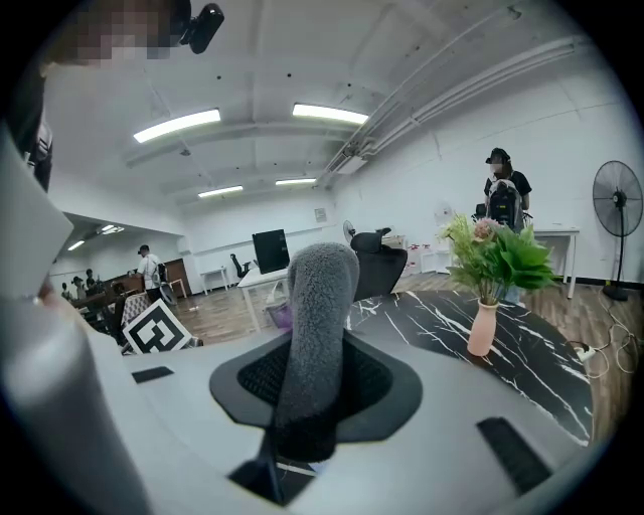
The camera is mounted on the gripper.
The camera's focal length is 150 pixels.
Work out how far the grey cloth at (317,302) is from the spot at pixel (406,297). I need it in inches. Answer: 25.6
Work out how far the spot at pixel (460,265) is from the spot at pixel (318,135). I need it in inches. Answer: 145.3
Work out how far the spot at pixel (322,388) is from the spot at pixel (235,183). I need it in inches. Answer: 200.9
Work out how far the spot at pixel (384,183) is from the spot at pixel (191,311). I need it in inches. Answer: 226.4
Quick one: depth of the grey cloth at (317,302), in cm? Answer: 8.5
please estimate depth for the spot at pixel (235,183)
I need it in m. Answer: 3.899
